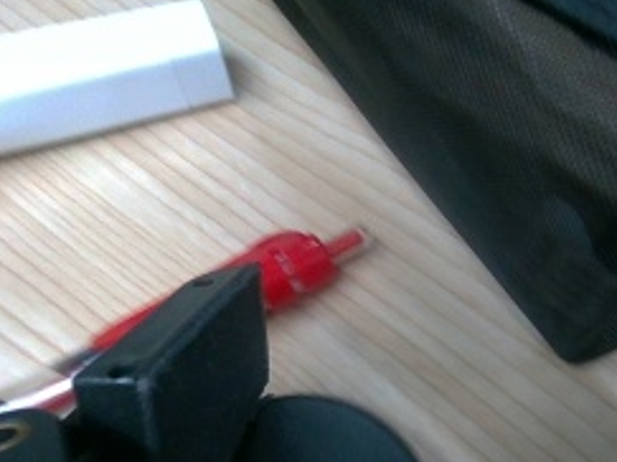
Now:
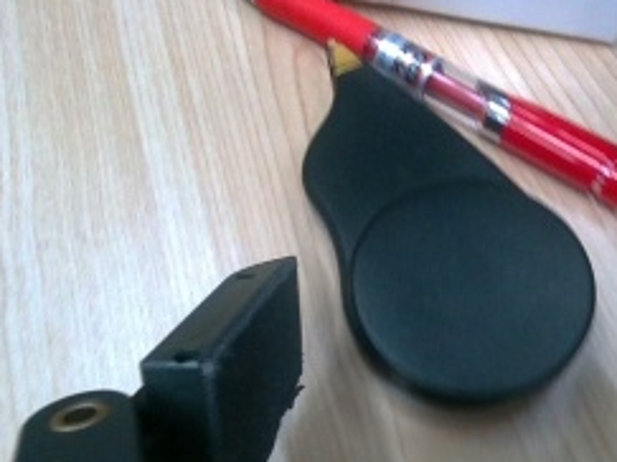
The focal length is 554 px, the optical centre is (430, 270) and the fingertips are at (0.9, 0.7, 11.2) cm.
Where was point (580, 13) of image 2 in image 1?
[177, 86]
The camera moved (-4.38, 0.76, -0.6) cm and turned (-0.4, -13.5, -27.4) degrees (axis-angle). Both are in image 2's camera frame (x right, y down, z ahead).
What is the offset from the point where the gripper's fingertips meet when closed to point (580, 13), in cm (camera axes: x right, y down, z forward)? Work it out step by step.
Same point in image 1: (177, 86)
Lens distortion: small
Corrected for the turn = (177, 86) rotated by (0.4, 13.5, 27.4) degrees = (422, 31)
Parallax in x = 422 - 580 = -158 px
Pixels from centre = 422 - 430 = -8 px
Depth = (focal length * move right - pixels from centre * move ahead) / parallax = (554 * (-4.38) - (-8) * (-0.6)) / (-158) = (-2426.52 - 4.8) / (-158) = -2431.32 / (-158) = 15.4 cm
Right of the camera = (x - centre x) * depth / focal length = (580 - 430) * 15.4 / 554 = 4.2 cm
Down from the camera = (y - centre y) * depth / focal length = (13 - 270) * 15.4 / 554 = -7.1 cm
From the fingertips = (right, down, depth) - fingertips = (4.2, -7.1, 15.4) - (0.9, 0.7, 11.2) = (3.3, -7.8, 4.2) cm
Between the fingers? no
